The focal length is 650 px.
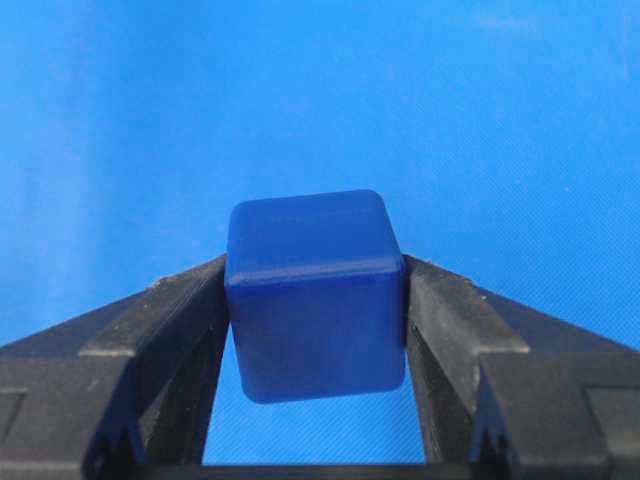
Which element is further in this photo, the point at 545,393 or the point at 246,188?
the point at 246,188

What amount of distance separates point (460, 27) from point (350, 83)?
56 mm

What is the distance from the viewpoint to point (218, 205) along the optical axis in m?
0.254

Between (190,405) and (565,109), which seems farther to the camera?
(565,109)

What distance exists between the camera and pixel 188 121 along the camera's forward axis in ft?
0.868

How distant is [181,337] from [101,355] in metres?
0.020

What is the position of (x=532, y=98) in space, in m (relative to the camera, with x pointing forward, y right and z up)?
(0.271, 0.090, 0.062)

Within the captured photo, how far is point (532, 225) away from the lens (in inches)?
10.01

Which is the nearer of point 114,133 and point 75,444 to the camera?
point 75,444

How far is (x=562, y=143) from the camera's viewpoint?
265mm

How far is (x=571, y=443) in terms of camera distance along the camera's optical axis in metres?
0.079

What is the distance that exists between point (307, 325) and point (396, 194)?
133 mm

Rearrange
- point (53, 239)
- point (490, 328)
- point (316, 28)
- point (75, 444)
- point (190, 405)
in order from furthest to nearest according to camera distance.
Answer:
point (316, 28) → point (53, 239) → point (190, 405) → point (490, 328) → point (75, 444)

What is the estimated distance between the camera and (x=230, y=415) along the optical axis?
230 mm

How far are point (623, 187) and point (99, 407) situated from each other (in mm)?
237

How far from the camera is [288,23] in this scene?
0.280 m

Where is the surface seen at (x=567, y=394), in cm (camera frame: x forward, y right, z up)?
(8.2, 3.2, -1.8)

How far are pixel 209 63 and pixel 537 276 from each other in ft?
0.520

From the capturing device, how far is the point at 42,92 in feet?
0.874

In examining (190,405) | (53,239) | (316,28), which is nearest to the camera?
(190,405)

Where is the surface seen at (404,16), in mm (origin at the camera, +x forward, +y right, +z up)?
(282, 38, 101)

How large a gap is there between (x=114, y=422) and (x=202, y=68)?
212 mm

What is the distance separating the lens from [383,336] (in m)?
0.137
